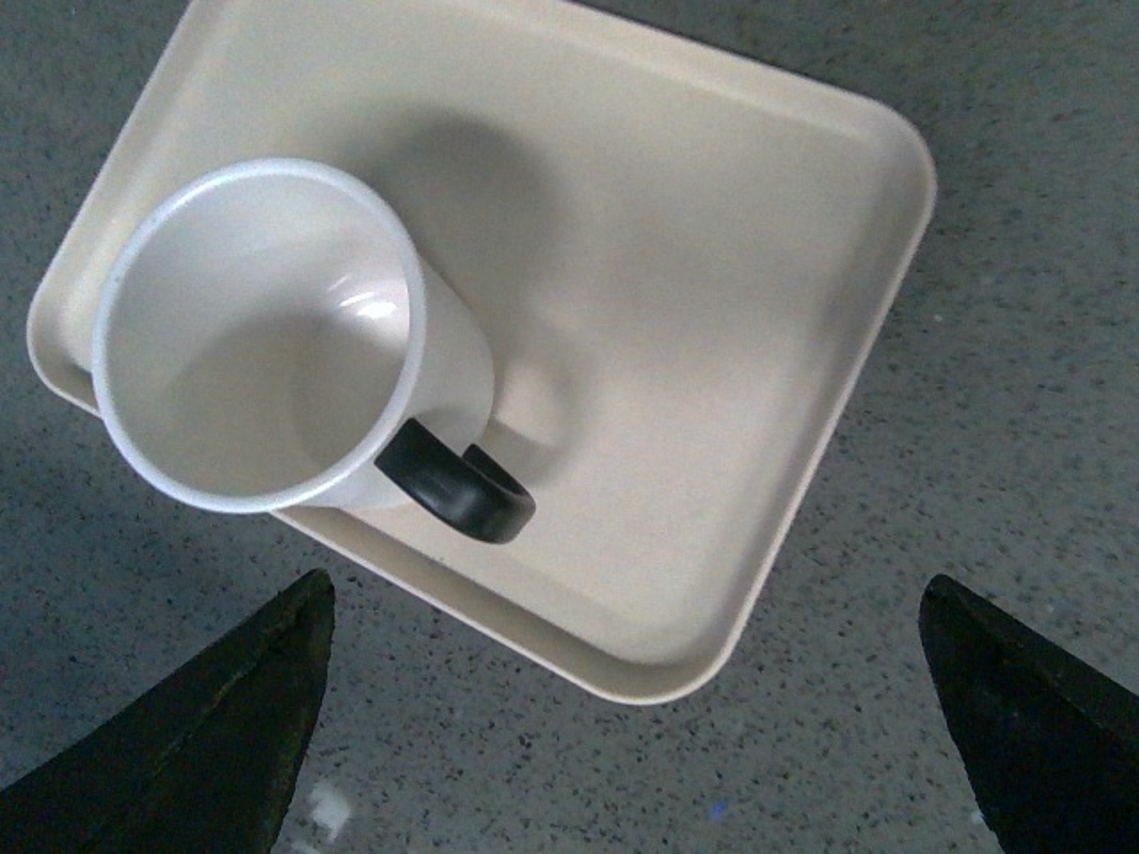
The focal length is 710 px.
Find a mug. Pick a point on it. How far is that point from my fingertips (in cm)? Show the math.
Where the fingertips would meet: at (625, 594), depth ≈ 10.0 cm
Mug: at (287, 360), depth ≈ 24.5 cm
Ahead = object depth − fingertip depth = 24.5 − 10.0 = 14.5 cm
Right of the fingertips ≈ -10.6 cm
Down from the fingertips ≈ -4.9 cm
Distance = √(ahead² + right² + down²) = √(14.5² + (-10.6)² + (-4.9)²) = 18.6 cm
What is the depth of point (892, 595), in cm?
22.1
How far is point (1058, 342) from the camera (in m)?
0.224
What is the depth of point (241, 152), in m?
0.277
